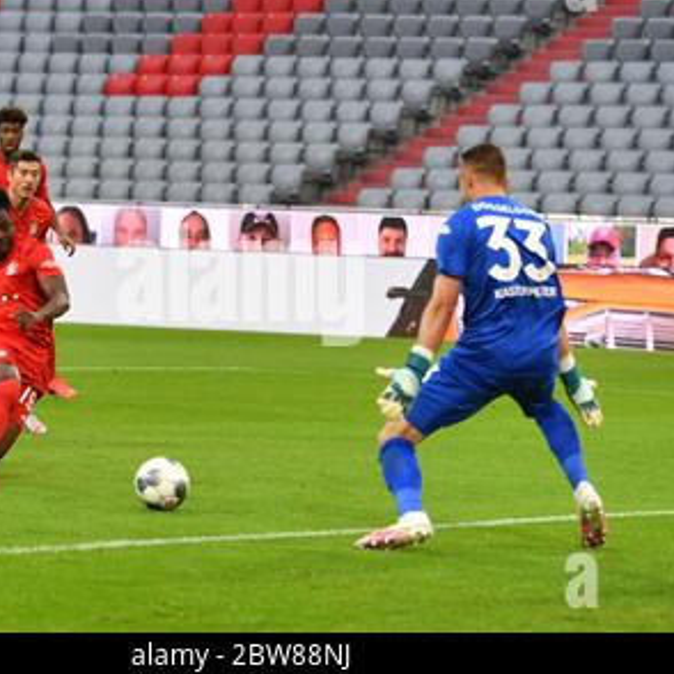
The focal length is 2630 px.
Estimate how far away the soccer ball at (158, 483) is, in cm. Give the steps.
Opposite edges: (133, 483), (190, 483)
Actual span ≈ 29.2 cm
Span in the image = 190 − 133 = 57 px
Depth = focal length × actual span / span in the image = 2630 × 29.2 / 57 = 1347.3 cm
